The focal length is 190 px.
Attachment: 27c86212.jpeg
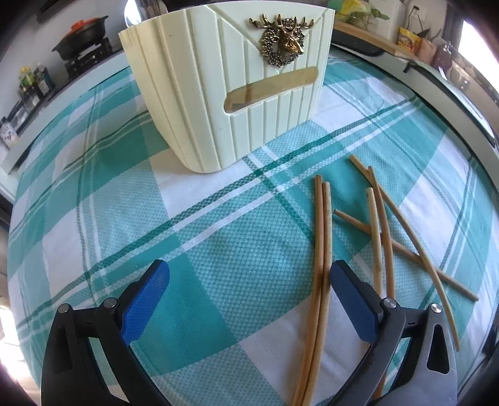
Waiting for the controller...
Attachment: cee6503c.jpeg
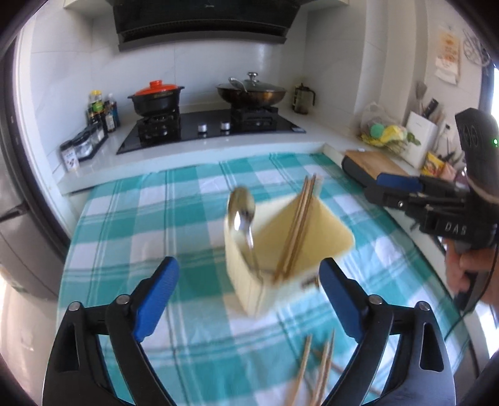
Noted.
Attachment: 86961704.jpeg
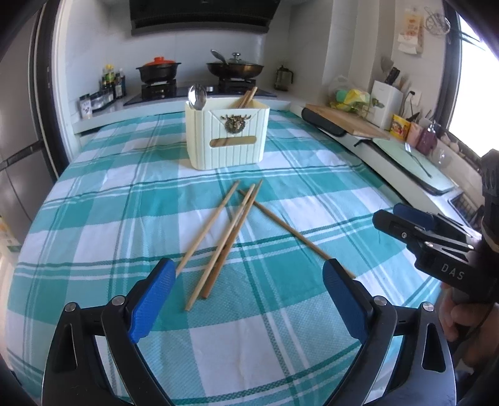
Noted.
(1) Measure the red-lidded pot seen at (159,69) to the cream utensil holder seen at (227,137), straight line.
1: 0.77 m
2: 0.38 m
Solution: 1
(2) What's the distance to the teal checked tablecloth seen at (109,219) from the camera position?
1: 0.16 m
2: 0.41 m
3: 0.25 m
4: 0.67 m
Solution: 3
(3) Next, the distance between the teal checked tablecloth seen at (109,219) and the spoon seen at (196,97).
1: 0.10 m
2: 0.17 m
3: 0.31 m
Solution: 3
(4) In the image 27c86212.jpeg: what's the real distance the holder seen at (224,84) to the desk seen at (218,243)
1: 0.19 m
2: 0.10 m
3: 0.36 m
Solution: 2
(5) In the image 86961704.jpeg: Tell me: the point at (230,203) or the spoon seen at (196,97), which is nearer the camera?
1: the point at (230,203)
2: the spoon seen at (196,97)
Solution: 1
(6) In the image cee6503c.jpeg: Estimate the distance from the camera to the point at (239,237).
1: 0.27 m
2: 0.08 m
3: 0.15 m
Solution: 1
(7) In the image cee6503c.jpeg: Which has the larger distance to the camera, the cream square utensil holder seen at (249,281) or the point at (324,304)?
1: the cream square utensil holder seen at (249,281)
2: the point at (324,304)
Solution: 2
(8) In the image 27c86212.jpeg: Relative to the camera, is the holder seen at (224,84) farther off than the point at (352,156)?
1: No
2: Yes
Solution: 1
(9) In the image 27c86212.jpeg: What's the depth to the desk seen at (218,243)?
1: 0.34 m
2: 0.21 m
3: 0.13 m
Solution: 3
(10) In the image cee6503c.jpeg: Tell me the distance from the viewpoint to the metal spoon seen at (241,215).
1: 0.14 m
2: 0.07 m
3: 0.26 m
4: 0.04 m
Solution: 3
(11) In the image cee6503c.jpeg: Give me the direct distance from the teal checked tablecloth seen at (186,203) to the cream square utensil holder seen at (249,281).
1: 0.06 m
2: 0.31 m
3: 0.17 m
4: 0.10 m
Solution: 2
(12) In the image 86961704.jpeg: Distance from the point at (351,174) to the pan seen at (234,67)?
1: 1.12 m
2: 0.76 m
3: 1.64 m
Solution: 2
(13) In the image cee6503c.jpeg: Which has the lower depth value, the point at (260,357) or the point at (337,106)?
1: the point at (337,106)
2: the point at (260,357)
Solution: 2
